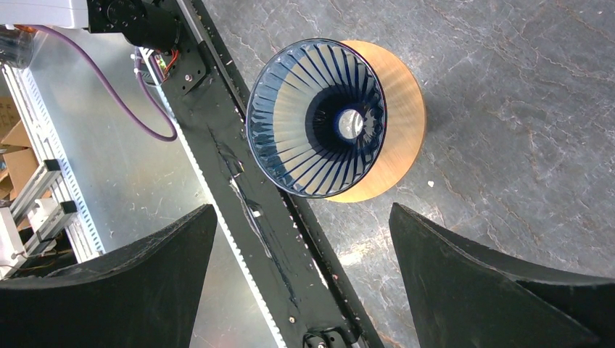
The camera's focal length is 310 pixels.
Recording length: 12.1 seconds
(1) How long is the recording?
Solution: 12.1 seconds
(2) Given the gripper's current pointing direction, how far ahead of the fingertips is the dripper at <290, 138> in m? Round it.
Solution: roughly 0.09 metres
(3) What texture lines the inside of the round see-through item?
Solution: Ridges running toward the centre
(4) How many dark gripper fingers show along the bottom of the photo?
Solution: There are two gripper fingers.
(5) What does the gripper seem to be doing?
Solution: It seems to be reaching for, or letting go of, the coffee dripper.
